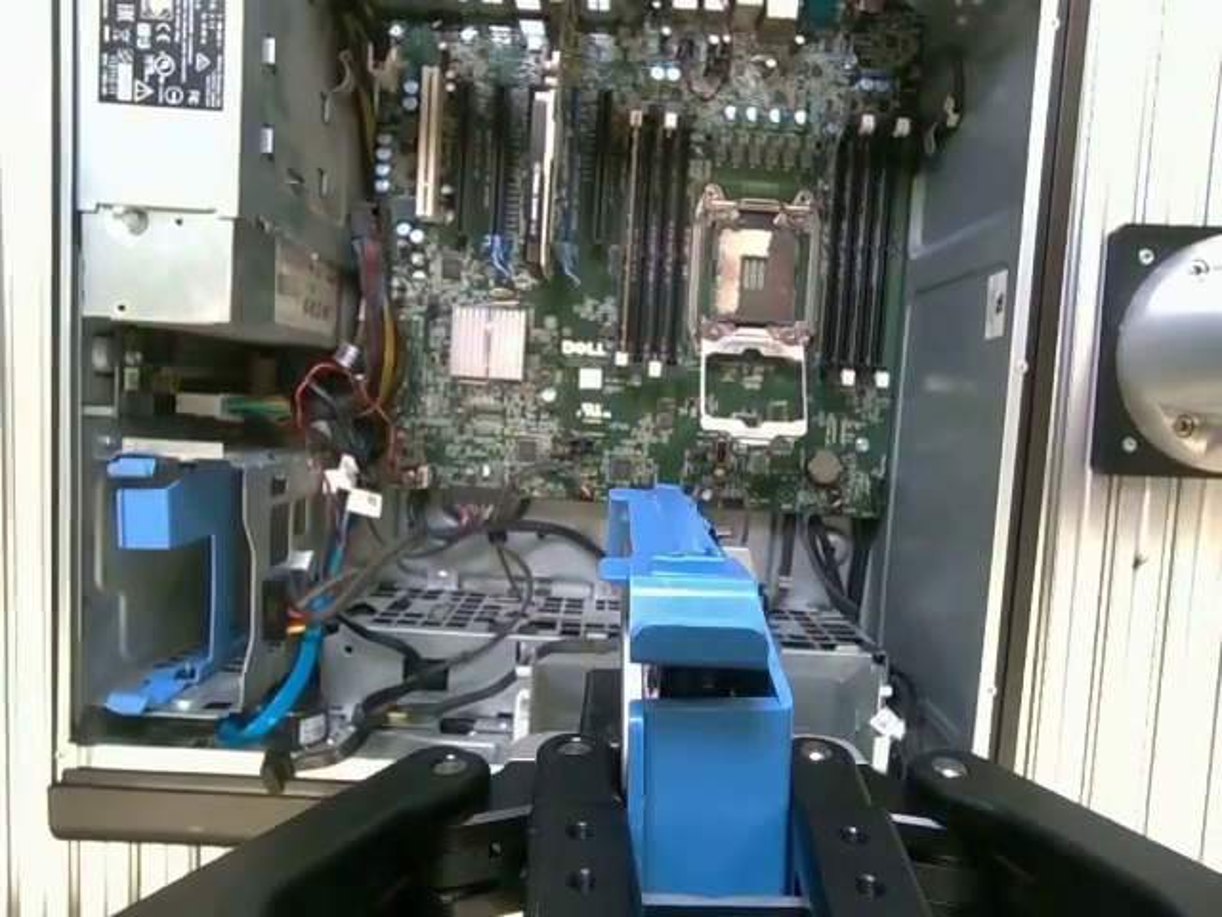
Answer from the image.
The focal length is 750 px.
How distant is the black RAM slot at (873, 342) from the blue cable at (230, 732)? 39.9 centimeters
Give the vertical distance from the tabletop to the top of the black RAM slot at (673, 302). 1.7 centimeters
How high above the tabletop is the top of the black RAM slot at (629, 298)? 2.2 centimeters
